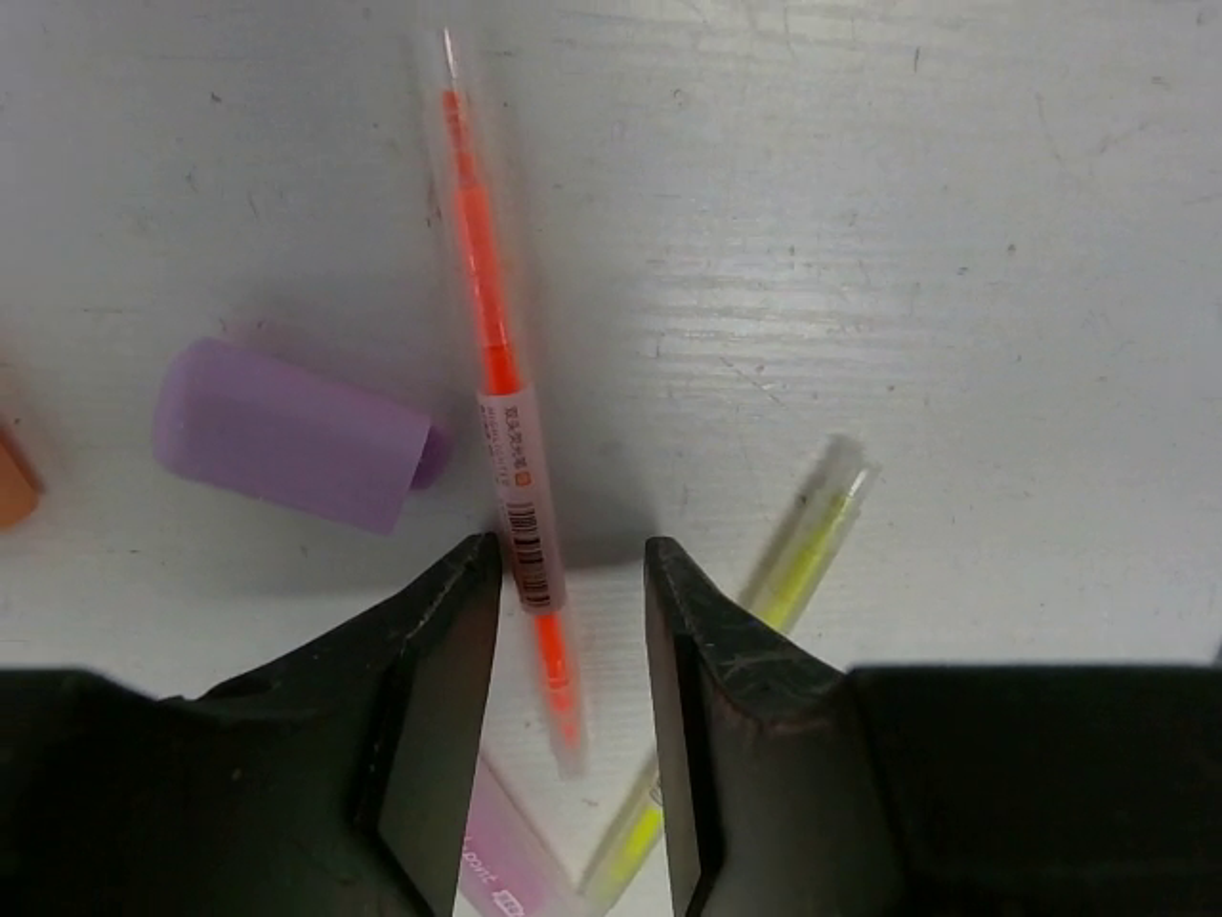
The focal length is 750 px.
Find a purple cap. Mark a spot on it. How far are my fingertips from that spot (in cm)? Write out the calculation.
Where the fingertips would meet: at (569, 550), depth ~ 14.9 cm
Purple cap: at (252, 425), depth ~ 11.5 cm
Ahead = object depth - fingertip depth = 11.5 - 14.9 = -3.4 cm
Right of the fingertips ~ -4.8 cm
Down from the fingertips ~ -2.3 cm
Straight-line distance = sqrt(ahead**2 + right**2 + down**2) = sqrt((-3.4)**2 + (-4.8)**2 + (-2.3)**2) = 6.3 cm
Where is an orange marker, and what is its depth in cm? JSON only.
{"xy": [506, 396], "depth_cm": 12.8}
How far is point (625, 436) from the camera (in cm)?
14.1
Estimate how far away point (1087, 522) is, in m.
0.163
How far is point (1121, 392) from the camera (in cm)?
14.7
